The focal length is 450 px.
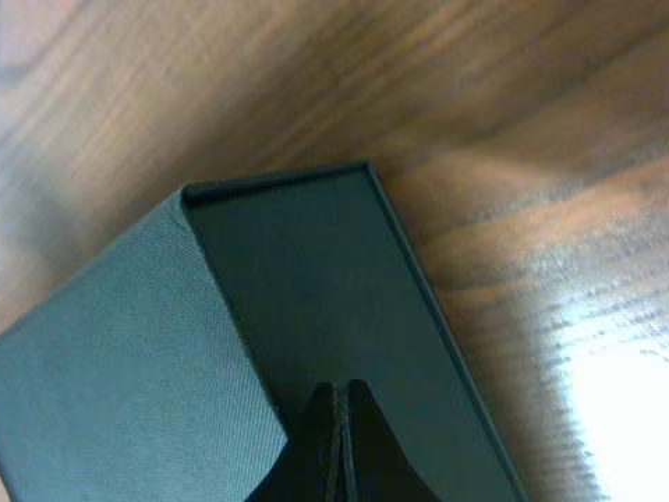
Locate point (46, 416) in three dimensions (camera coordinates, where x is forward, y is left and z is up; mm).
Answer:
(163, 104, -60)

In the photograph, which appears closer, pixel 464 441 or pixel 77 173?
pixel 464 441

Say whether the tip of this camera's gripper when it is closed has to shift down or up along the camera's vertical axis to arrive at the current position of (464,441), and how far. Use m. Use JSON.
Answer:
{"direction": "down", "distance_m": 0.025}

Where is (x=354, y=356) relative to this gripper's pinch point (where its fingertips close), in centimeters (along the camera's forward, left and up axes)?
(2.5, -0.6, 0.7)

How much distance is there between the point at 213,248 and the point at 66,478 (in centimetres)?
12.9

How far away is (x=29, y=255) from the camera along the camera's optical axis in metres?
0.327

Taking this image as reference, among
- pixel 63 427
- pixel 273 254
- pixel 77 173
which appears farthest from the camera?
pixel 77 173

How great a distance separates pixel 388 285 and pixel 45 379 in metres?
0.124

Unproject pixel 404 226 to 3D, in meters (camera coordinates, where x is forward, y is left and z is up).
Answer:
(0.159, -0.025, 0.009)

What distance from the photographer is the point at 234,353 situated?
101 millimetres

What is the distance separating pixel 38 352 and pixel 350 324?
112 mm

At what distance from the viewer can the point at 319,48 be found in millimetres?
160

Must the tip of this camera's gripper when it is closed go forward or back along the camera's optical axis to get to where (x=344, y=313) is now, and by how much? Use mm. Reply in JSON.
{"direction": "forward", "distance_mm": 28}

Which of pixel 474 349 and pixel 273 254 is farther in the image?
pixel 474 349

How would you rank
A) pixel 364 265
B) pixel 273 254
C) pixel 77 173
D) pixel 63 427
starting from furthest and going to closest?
1. pixel 77 173
2. pixel 63 427
3. pixel 364 265
4. pixel 273 254

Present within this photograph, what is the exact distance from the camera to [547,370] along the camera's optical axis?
0.472 feet

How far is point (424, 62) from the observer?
0.142 meters

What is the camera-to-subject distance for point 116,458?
142 millimetres

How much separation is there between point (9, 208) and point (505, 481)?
36.2 cm

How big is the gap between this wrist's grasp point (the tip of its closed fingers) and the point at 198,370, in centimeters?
3.6

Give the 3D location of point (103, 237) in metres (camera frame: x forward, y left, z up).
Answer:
(0.267, 0.137, 0.008)

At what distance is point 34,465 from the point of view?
18.0cm

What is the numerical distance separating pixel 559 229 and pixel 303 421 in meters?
0.098

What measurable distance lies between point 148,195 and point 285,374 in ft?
0.547

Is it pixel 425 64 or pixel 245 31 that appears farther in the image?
pixel 245 31

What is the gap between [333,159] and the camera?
0.168 meters

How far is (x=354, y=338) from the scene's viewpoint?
0.401 feet
